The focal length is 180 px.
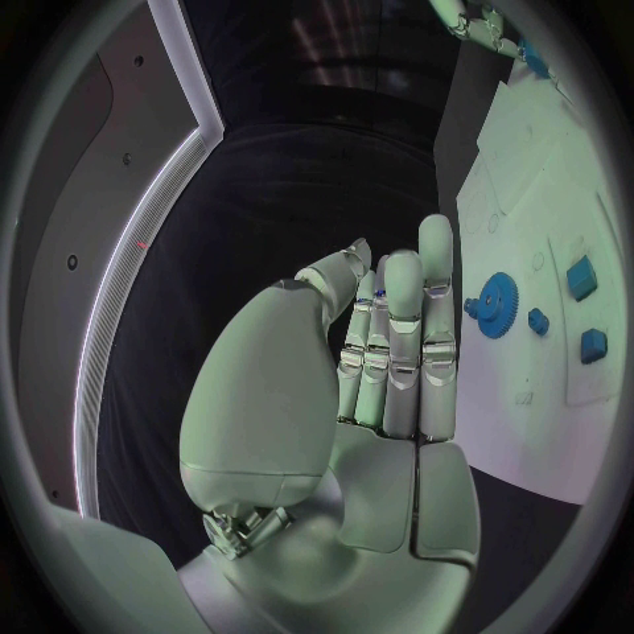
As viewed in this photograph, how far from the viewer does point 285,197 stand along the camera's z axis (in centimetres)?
68.1

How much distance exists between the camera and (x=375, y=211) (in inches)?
21.93

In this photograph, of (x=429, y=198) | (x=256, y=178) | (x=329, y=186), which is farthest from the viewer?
(x=256, y=178)

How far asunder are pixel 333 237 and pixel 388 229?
0.184m

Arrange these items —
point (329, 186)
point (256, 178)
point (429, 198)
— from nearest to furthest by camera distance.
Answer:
point (429, 198) → point (329, 186) → point (256, 178)

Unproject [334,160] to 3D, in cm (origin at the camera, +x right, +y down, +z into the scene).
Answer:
(7.1, -55.7, 68.0)

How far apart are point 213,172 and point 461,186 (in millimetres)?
1407

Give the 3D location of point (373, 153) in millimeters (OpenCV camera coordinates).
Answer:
(237, -571, 639)

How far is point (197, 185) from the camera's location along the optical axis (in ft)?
3.272

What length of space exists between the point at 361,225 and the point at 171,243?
1.115 meters

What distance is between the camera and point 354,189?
60.5 cm

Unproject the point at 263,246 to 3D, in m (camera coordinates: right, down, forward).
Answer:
(-0.208, -0.212, 0.635)

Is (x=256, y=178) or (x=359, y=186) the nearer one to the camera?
(x=359, y=186)

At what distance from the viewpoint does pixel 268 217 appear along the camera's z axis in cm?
67.2

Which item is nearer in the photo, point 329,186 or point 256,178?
point 329,186

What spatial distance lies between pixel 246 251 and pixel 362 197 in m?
0.469

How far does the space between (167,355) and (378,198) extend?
1023 millimetres

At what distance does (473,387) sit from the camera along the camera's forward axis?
0.157 metres

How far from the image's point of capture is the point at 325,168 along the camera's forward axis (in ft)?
2.223

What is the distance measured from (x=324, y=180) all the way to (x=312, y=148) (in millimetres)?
253

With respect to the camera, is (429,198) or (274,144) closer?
(429,198)

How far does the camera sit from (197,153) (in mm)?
1097

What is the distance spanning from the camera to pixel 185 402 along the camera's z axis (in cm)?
55.8
